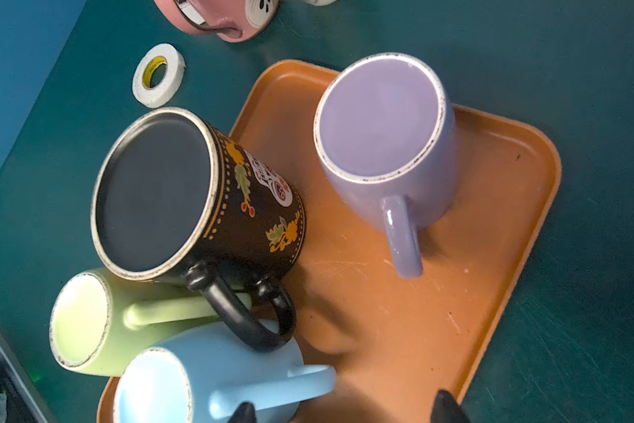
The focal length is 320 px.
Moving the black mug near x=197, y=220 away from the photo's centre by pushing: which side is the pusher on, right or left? Right
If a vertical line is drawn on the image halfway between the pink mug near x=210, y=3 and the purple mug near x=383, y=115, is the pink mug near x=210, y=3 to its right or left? Left
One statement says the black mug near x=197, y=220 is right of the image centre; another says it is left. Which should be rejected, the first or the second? The first
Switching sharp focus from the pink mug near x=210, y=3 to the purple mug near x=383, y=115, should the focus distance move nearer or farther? Nearer
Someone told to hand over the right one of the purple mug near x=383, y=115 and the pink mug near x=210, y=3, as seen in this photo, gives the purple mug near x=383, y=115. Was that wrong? No
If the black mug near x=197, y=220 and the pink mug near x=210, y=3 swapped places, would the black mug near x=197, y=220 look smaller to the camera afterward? Yes
